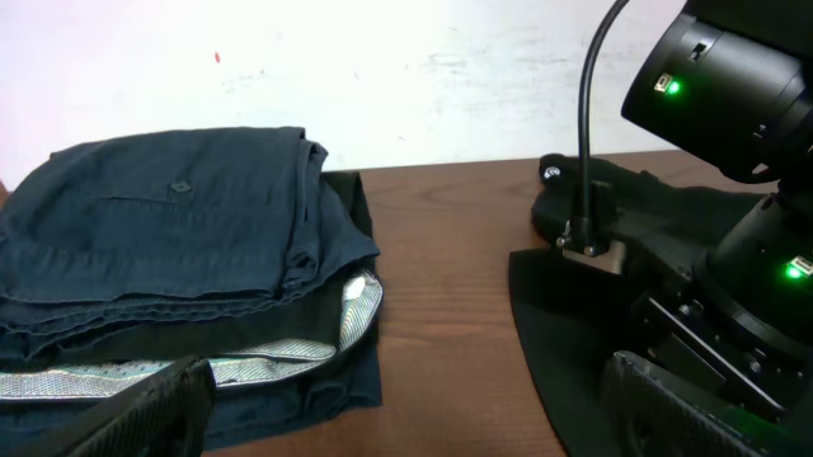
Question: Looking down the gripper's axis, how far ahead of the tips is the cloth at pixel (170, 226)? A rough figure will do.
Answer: I'd say 0.19 meters.

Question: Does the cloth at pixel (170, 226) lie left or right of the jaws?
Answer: Left.

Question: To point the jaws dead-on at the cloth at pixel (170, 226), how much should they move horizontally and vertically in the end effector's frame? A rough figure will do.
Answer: Move the gripper 0.17 meters left and 0.06 meters down.

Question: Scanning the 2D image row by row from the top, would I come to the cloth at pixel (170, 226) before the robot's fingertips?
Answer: Yes.

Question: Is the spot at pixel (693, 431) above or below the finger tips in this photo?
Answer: In the photo, the spot at pixel (693, 431) is below the finger tips.

